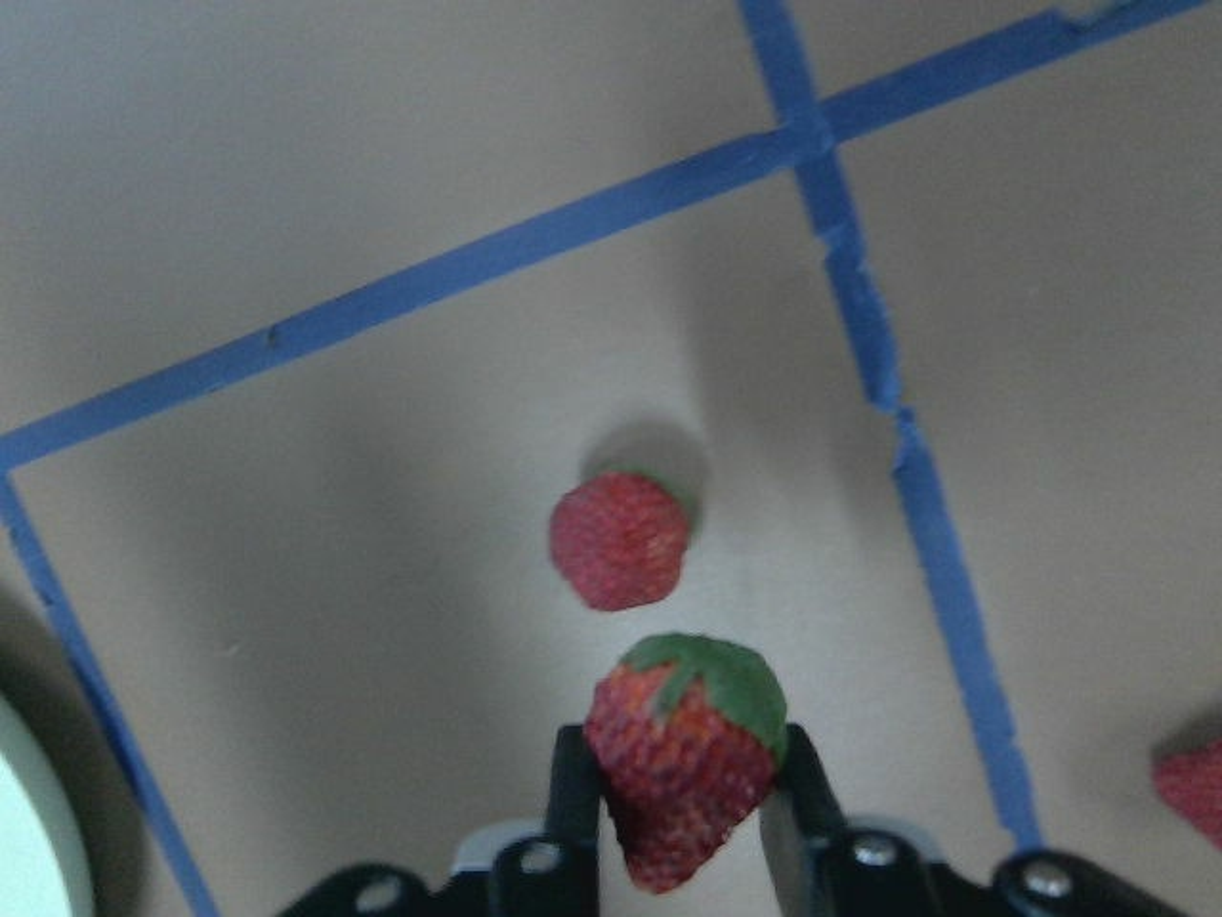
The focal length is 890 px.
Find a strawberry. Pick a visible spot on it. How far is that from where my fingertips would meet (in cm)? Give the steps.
Where the fingertips would meet: at (680, 781), depth ≈ 16.0 cm
Strawberry: at (684, 725), depth ≈ 13.6 cm
Forward = object depth - fingertip depth = 13.6 - 16.0 = -2.4 cm
Right of the fingertips ≈ -0.1 cm
Down from the fingertips ≈ -1.8 cm
Straight-line distance = √(forward² + right² + down²) = √((-2.4)² + (-0.1)² + (-1.8)²) = 3.0 cm
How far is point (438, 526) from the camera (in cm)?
22.4
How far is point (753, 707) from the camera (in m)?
0.140
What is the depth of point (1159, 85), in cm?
17.4
